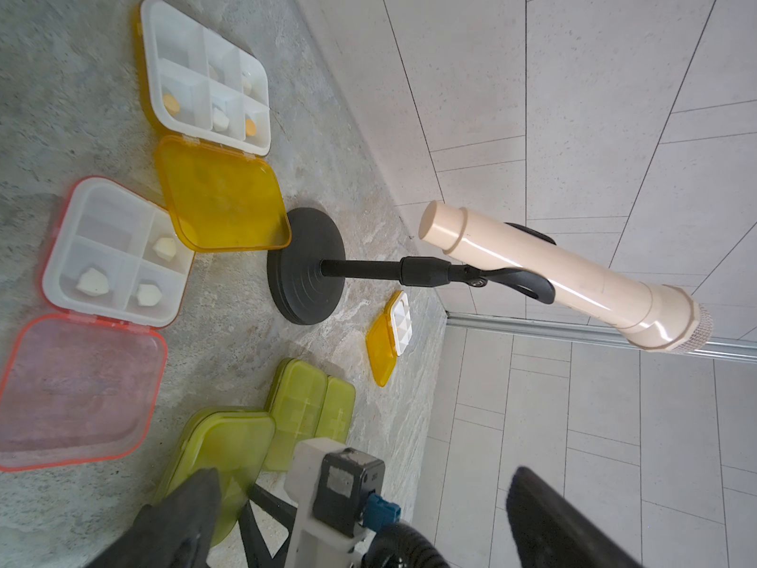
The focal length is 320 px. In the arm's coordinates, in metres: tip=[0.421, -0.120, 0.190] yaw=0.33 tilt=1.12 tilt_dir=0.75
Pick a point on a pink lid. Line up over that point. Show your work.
Pink lid: pixel (77, 393)
Going straight down, the gripper lands at: (90, 383)
Offset right in the image ≈ -0.005 m
Offset up in the image ≈ -0.003 m
Image right, in the arm's axes = (cos(yaw), sin(yaw)) = (cos(0.33), sin(0.33)) = (0.946, 0.324)
Image up, in the arm's axes = (-sin(yaw), cos(yaw)) = (-0.324, 0.946)
Move = offset right * image right + offset up * image up = -0.005 * (0.946, 0.324) + (-0.003) * (-0.324, 0.946) = (-0.004, -0.004) m
New position = tip + move = (0.421, -0.120) + (-0.004, -0.004) = (0.417, -0.124) m
Length of the move = sqrt((-0.004)^2 + (-0.004)^2) = 0.006 m
Lined up to begin with (within 0.02 m)? 0.006 < 0.02, so yes
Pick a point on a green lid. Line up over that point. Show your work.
Green lid: pixel (225, 439)
Going straight down, the gripper lands at: (90, 383)
Offset right in the image ≈ 0.070 m
Offset up in the image ≈ -0.058 m
Image right, in the arm's axes = (cos(yaw), sin(yaw)) = (cos(0.33), sin(0.33)) = (0.946, 0.324)
Image up, in the arm's axes = (-sin(yaw), cos(yaw)) = (-0.324, 0.946)
Move = offset right * image right + offset up * image up = 0.070 * (0.946, 0.324) + (-0.058) * (-0.324, 0.946) = (0.085, -0.032) m
New position = tip + move = (0.421, -0.120) + (0.085, -0.032) = (0.506, -0.152) m
Length of the move = sqrt(0.085^2 + (-0.032)^2) = 0.091 m
Lined up to begin with (within 0.02 m)? 0.091 >= 0.02, so no
